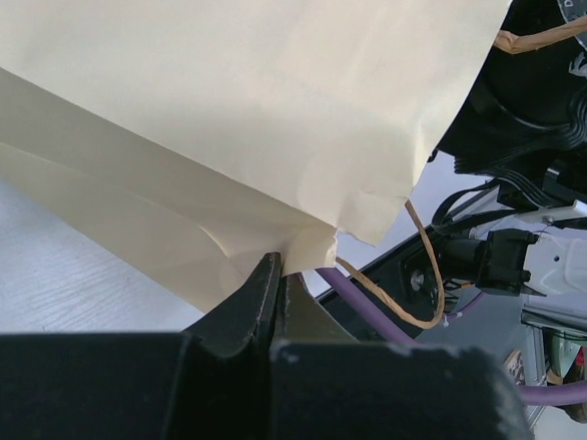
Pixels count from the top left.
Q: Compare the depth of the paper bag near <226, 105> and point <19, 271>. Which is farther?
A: Point <19, 271>
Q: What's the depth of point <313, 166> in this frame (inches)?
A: Around 5.2 inches
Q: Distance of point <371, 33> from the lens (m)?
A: Around 0.139 meters
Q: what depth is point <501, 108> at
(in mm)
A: Around 178 millimeters
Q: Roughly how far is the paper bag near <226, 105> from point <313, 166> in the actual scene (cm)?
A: Around 3.5 centimeters
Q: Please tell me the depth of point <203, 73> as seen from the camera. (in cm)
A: Around 13.4 centimeters
